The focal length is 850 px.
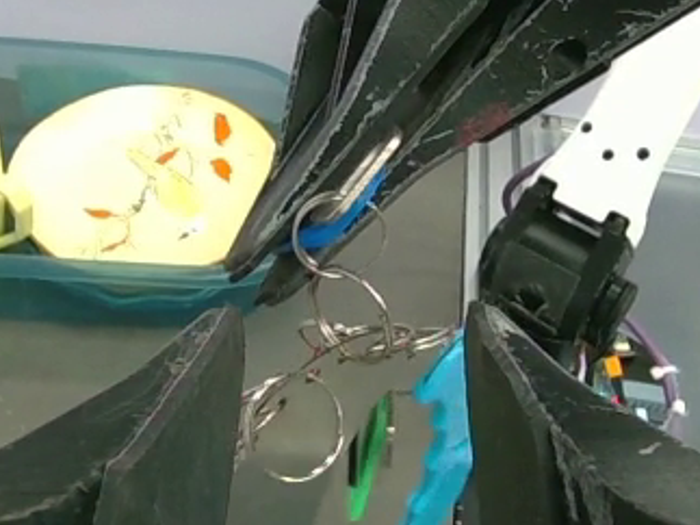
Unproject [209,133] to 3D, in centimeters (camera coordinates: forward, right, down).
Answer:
(67.0, -11.2, -10.3)

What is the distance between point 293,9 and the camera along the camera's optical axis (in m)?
0.76

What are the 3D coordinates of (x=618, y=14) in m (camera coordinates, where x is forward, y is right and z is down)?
(0.160, 0.052, -0.048)

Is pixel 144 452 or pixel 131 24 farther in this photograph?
pixel 131 24

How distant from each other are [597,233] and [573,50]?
0.33m

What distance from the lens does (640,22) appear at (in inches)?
6.31

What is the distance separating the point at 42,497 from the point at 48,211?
21.97 inches

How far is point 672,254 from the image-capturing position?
2.294 ft

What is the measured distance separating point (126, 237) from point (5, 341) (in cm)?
10.7

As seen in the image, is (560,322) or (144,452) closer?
(144,452)

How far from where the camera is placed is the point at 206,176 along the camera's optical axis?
25.52 inches

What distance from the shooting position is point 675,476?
0.08 metres

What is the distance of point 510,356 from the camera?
116 millimetres

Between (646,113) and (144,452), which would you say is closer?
(144,452)

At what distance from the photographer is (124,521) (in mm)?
78

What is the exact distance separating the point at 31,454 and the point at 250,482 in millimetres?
449

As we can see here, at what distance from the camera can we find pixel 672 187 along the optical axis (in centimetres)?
76.3
